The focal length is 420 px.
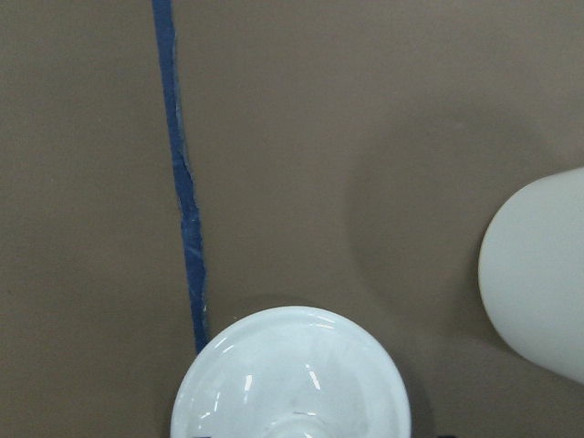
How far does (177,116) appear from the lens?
20.9cm

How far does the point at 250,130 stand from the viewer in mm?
212

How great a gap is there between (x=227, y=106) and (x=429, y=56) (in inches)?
4.25

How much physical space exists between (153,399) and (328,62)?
187mm

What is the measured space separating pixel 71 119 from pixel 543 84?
9.56 inches

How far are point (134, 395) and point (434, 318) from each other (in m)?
0.152

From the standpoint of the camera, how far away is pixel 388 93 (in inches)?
8.58

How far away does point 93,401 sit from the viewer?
7.90 inches

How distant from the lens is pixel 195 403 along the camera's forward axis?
18.6 centimetres

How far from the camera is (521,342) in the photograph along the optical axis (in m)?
0.192

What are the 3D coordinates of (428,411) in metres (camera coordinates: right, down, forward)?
(0.068, 0.095, 0.211)

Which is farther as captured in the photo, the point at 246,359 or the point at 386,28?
the point at 386,28

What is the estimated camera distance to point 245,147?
211mm

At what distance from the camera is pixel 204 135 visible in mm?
210

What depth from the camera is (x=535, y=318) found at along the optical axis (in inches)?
6.75

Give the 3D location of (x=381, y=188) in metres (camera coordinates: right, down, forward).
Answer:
(0.046, -0.016, 0.215)

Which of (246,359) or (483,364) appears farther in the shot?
(483,364)

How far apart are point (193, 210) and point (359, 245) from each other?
8.4cm

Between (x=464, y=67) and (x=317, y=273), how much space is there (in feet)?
0.435

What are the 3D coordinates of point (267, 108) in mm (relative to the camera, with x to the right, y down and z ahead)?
(-12, -57, 213)
